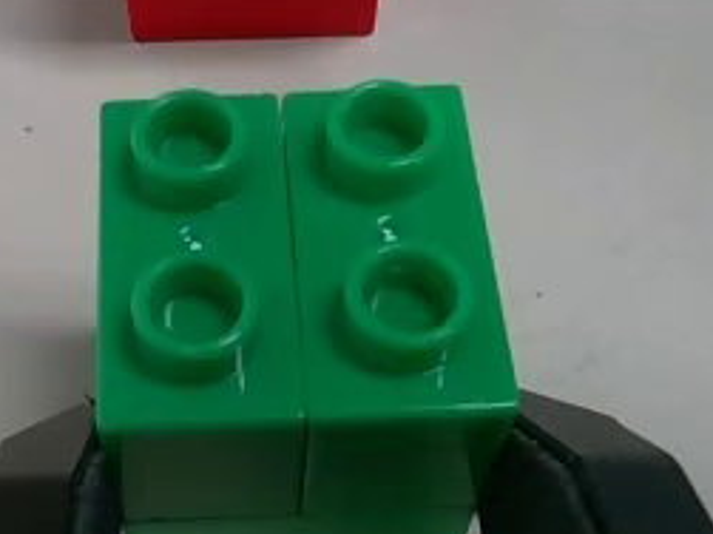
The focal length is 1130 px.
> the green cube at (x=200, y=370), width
I'd put it at 1.6 centimetres.
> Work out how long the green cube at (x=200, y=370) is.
3.7 centimetres or so.
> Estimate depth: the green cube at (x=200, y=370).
It's roughly 8.6 centimetres from the lens.
